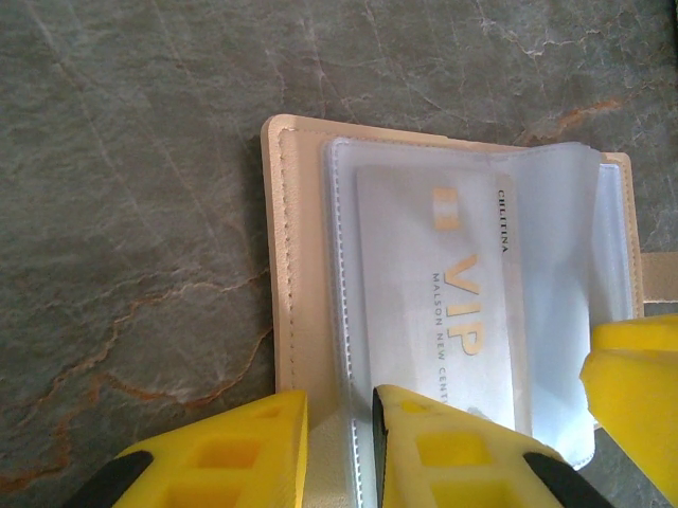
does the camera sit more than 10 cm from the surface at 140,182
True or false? false
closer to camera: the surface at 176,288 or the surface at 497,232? surface at 176,288
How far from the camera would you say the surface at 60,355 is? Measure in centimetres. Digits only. 7.5
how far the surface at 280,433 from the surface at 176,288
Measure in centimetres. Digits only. 3.6
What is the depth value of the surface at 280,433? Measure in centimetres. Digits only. 7.1
